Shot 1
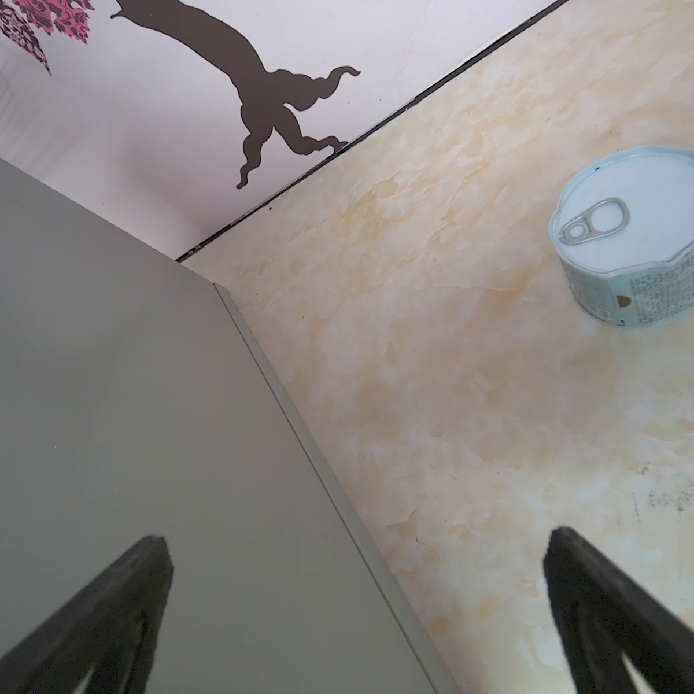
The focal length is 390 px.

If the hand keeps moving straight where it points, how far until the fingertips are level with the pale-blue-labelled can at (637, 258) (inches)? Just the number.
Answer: 4.9
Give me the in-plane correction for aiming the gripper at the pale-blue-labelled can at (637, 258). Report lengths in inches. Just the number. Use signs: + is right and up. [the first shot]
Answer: (+5.6, +1.2)
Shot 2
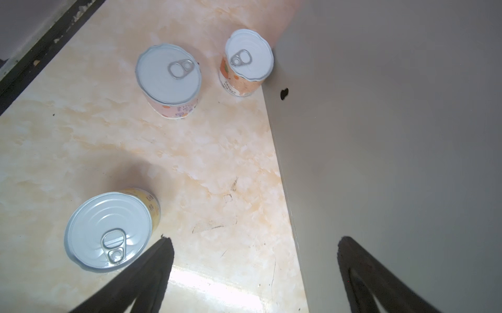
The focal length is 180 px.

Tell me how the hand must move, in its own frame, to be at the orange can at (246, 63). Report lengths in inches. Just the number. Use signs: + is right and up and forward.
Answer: (-0.3, +3.0, +8.7)
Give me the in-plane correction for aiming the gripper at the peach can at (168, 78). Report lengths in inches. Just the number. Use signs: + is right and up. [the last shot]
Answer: (-4.1, +2.5)
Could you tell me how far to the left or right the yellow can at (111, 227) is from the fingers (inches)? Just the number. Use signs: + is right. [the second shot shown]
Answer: -5.8
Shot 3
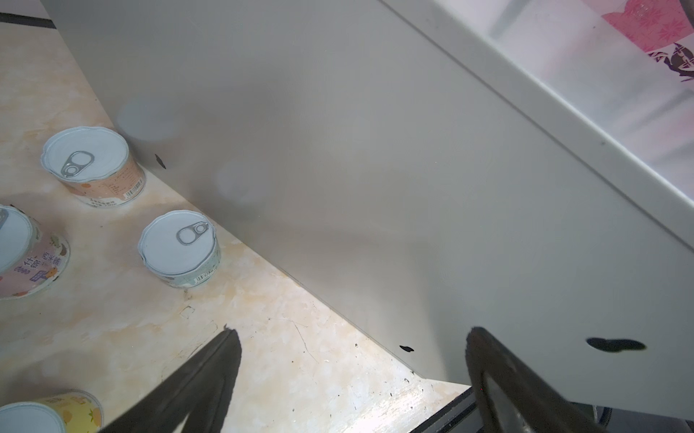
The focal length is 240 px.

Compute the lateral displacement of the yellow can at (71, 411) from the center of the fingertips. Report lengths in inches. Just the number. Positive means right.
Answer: -9.5
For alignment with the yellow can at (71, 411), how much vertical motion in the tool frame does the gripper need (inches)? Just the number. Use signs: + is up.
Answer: -6.1
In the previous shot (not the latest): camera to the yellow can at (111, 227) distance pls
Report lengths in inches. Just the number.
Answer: 7.2
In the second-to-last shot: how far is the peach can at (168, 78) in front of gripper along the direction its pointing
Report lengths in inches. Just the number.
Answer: 6.7
